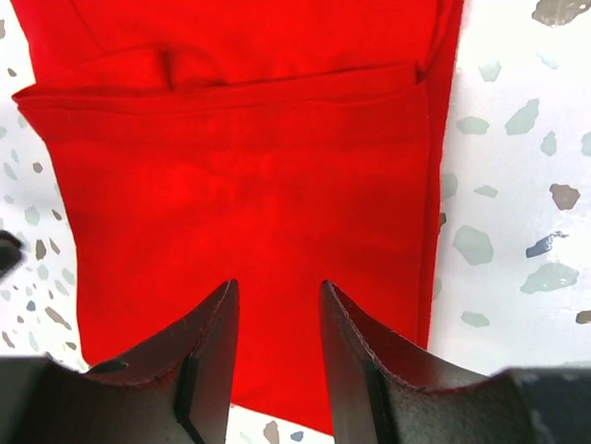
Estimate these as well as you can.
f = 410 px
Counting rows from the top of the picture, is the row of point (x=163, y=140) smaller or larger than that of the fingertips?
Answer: Smaller
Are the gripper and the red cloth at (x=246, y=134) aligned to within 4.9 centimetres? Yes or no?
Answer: Yes
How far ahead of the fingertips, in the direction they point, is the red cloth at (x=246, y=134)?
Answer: 8 centimetres
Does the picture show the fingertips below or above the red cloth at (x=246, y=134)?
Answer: Below
